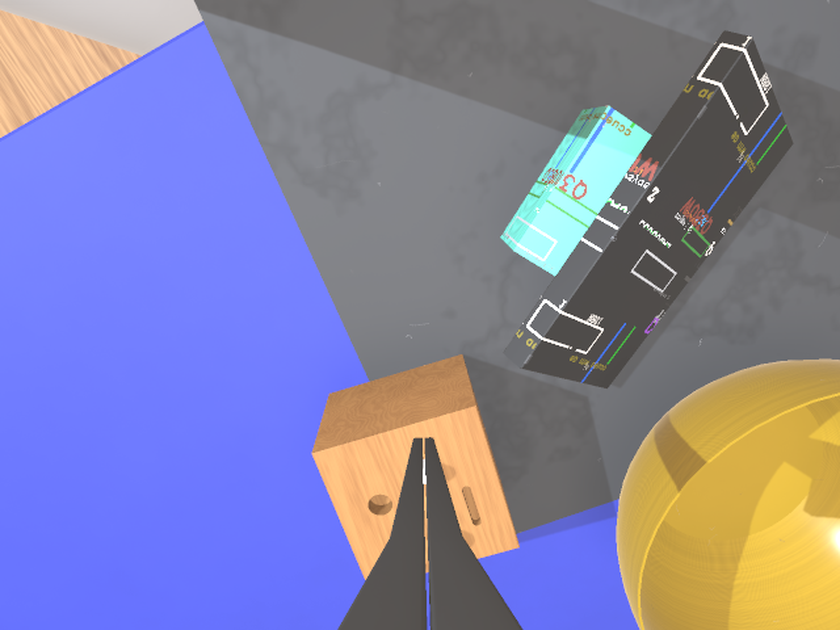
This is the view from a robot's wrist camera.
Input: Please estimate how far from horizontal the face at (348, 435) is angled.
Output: 90°
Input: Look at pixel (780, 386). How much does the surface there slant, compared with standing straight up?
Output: 5°
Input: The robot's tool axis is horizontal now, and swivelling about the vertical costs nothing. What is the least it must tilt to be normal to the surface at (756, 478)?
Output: 90°
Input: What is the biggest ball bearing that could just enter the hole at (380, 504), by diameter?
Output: 0.4 inches
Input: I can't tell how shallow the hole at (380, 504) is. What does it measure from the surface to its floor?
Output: 0.3 inches
